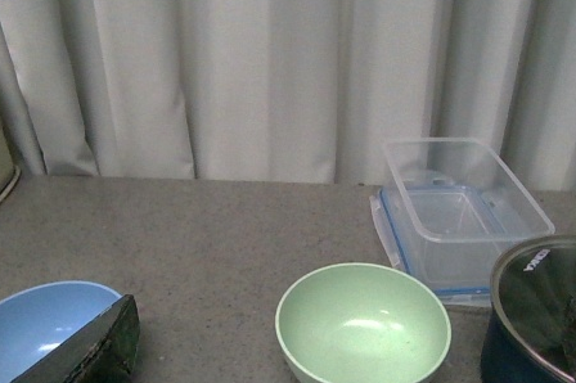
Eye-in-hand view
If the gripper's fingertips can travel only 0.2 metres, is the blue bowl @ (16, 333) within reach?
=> No.
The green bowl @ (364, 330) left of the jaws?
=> No.
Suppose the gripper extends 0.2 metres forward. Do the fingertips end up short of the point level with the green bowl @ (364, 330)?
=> Yes.
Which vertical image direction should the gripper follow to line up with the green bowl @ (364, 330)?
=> down
